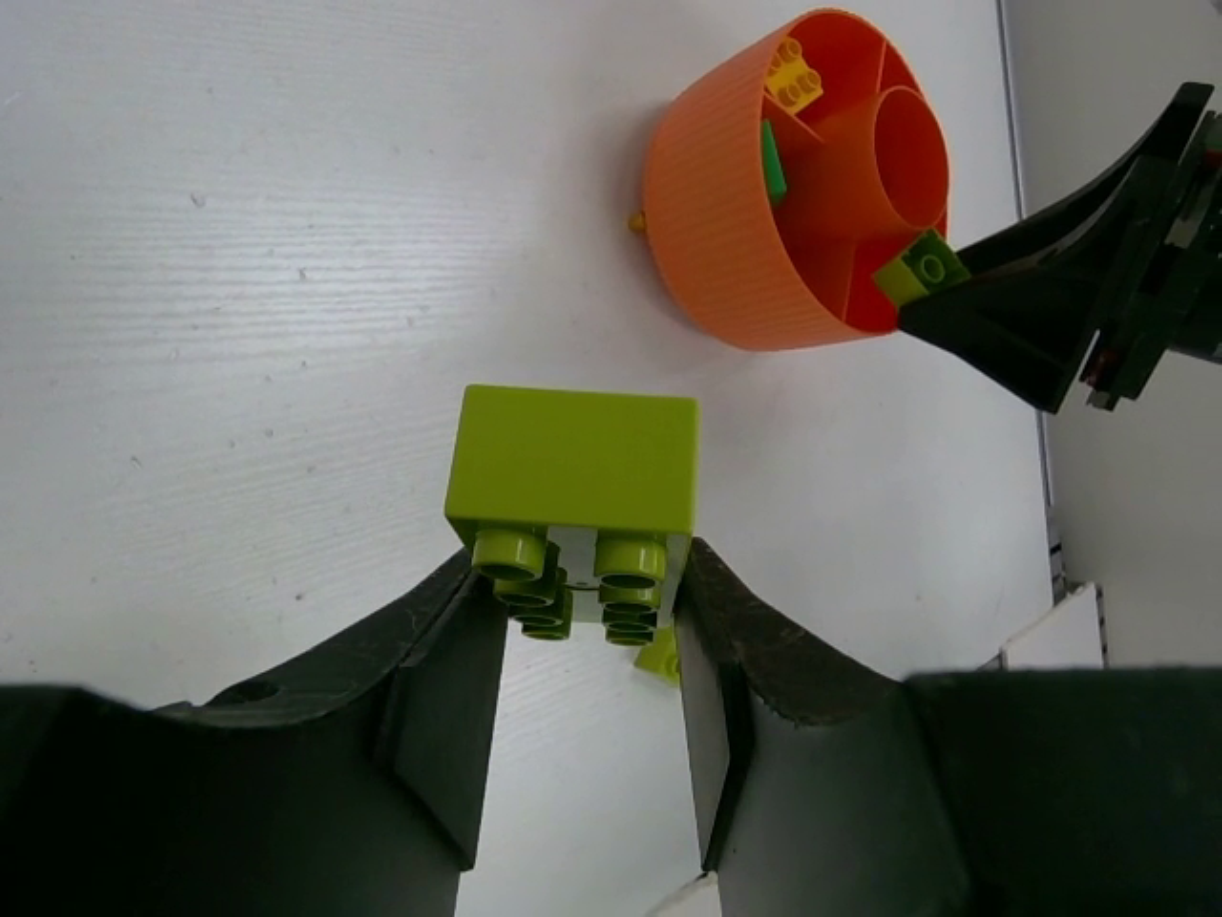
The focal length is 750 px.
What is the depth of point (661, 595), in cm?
11.8
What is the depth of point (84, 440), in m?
0.241
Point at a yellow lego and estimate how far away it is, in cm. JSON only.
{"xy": [795, 85], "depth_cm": 33.2}
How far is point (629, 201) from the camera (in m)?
0.379
